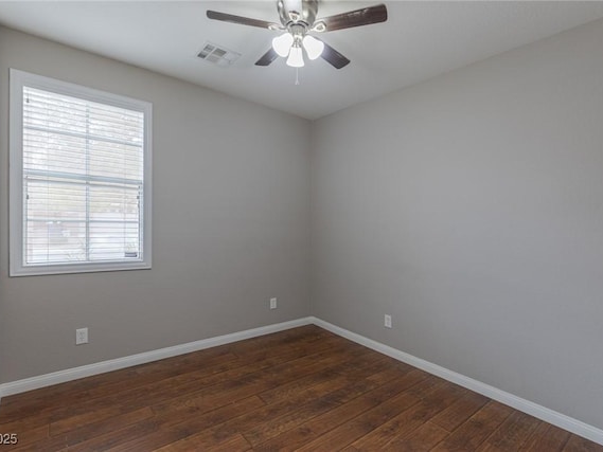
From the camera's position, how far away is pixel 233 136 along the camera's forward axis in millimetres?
3487

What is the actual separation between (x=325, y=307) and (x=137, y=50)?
329cm

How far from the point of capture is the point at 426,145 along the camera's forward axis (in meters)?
2.97

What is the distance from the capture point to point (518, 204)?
7.87 feet

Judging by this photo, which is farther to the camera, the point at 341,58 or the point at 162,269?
the point at 162,269

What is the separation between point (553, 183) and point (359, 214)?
69.0 inches

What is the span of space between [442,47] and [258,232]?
249 cm

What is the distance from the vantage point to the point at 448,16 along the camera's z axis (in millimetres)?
2095

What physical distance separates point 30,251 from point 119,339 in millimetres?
1010

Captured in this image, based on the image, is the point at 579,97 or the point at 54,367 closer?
the point at 579,97

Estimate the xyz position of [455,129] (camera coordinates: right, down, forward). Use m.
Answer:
(1.33, -0.83, 2.77)

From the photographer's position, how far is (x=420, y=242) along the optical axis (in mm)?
3022

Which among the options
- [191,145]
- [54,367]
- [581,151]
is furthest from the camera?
[191,145]

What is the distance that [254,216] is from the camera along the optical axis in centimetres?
369

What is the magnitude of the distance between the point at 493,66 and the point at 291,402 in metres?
3.02

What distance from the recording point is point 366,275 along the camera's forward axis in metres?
3.53

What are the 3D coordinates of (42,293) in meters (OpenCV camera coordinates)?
(-2.02, 0.53, 2.45)

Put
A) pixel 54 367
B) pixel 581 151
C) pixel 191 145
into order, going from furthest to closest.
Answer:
pixel 191 145
pixel 54 367
pixel 581 151

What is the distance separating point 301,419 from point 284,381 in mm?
531

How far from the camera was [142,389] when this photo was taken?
2.48m

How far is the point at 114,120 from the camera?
2775mm

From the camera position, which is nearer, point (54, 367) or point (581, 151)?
point (581, 151)

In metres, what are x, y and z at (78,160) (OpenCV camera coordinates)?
(-1.84, -0.54, 2.60)
